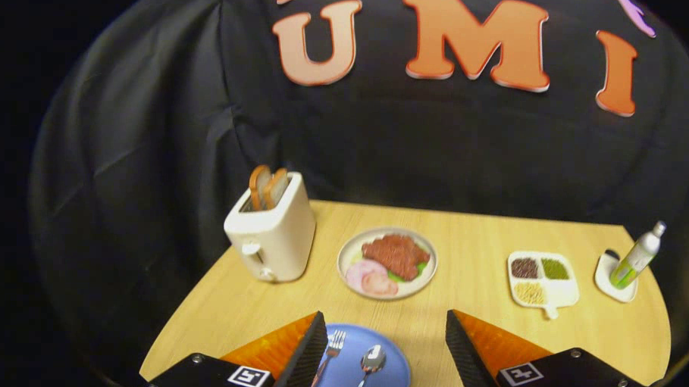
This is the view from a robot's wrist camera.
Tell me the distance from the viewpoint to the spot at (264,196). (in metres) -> 0.473 metres
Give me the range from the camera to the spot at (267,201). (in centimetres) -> 47.2 centimetres
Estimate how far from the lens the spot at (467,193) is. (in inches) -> 26.7 inches
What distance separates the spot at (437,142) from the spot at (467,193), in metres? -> 0.203 metres
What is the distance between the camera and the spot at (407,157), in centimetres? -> 70.3 centimetres
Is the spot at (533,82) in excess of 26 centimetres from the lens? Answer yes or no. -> yes
